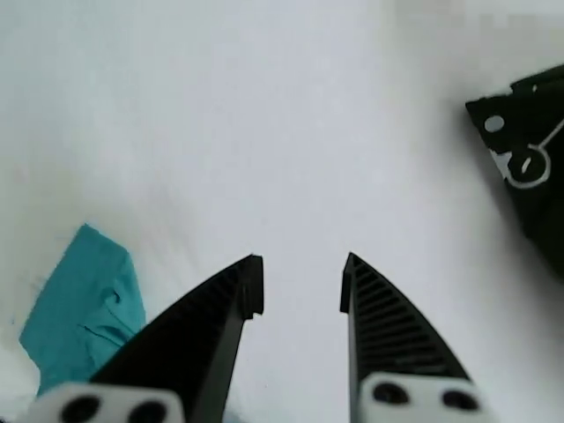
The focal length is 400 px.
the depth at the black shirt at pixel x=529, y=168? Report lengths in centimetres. 23.9 centimetres or so.
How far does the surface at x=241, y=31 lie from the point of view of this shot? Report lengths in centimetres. Roughly 26.9 centimetres from the viewpoint.
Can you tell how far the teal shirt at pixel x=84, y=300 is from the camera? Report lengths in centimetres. Roughly 29.7 centimetres.
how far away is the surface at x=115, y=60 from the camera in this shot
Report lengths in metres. About 0.284 metres from the camera.
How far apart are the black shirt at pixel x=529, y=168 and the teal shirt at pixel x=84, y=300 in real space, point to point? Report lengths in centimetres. roughly 31.1 centimetres
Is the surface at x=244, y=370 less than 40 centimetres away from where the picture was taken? Yes
